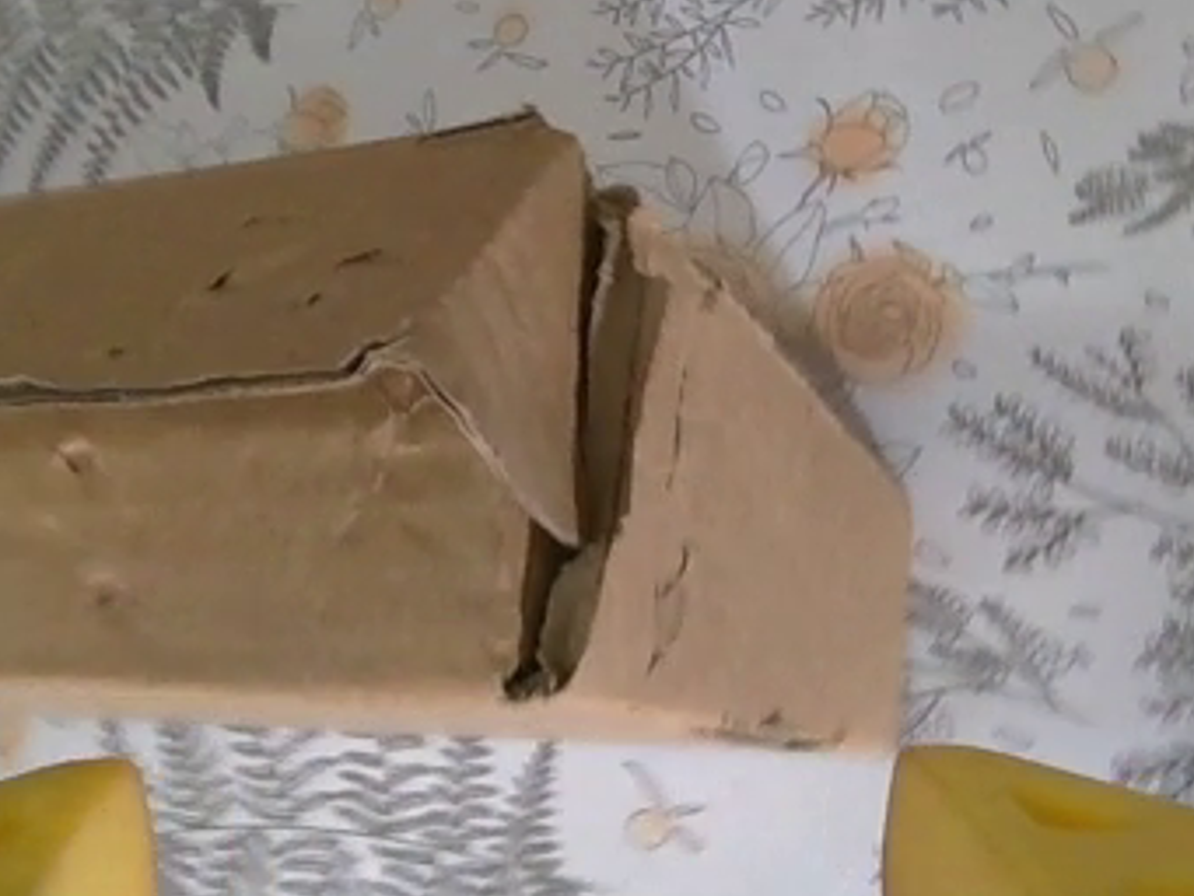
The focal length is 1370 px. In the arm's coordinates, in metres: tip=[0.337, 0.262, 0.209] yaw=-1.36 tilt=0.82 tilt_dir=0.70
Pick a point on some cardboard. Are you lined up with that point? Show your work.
Cardboard: at (379, 435)
Going straight down, the gripper lands at: (972, 721)
Error right in the image ≈ -0.018 m
Error up in the image ≈ 0.030 m
Image right, in the arm's axes = (cos(yaw), sin(yaw)) = (cos(-1.36), sin(-1.36)) = (0.209, -0.978)
Image up, in the arm's axes = (-sin(yaw), cos(yaw)) = (0.978, 0.209)
Move = error right * image right + error up * image up = -0.018 * (0.209, -0.978) + 0.030 * (0.978, 0.209) = (0.026, 0.024) m
Target = tip + move = (0.337, 0.262) + (0.026, 0.024) = (0.363, 0.286) m
Distance to move = sqrt(0.026^2 + 0.024^2) = 0.035 m
Lined up (within 0.02 m)? 0.035 >= 0.02, so no
